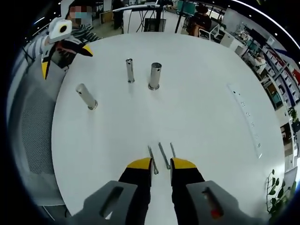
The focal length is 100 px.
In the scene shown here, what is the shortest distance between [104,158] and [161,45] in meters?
0.423

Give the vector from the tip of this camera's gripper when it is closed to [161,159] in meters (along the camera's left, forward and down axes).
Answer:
(-0.004, 0.036, 0.017)

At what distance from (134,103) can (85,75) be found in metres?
0.193

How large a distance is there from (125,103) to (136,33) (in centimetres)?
45.2

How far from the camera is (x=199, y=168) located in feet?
0.519

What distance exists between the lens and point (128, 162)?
15.2cm

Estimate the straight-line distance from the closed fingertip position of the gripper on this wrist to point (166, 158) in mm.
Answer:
42

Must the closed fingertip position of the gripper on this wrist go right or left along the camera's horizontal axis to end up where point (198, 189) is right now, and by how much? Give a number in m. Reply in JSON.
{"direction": "right", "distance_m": 0.025}

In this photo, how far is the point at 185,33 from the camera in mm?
1606

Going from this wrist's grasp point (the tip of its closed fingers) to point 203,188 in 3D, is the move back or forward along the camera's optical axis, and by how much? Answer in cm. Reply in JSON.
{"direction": "back", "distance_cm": 7.7}

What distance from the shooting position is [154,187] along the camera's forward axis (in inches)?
5.41

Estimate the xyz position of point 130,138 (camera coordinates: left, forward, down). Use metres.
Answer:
(0.047, 0.171, 0.043)

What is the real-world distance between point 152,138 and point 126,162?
6.4 centimetres

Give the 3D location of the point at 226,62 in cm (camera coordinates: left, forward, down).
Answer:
(-38.3, 38.0, -28.5)

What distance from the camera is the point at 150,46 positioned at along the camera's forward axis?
0.319 m

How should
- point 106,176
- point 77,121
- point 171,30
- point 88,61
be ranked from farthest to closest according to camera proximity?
point 171,30 > point 88,61 > point 77,121 > point 106,176

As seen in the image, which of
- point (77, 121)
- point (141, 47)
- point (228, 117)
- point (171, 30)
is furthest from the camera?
point (171, 30)

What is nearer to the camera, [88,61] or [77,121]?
[77,121]

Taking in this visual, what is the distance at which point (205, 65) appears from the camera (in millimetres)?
307

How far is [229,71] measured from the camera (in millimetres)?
334

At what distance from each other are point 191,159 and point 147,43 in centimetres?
42.5

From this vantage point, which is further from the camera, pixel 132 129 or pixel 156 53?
pixel 156 53

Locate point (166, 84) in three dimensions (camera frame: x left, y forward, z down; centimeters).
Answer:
(-2.4, 23.5, -7.4)

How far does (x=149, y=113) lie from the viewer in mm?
196

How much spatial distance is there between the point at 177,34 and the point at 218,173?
66.2 cm

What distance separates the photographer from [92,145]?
6.07 inches
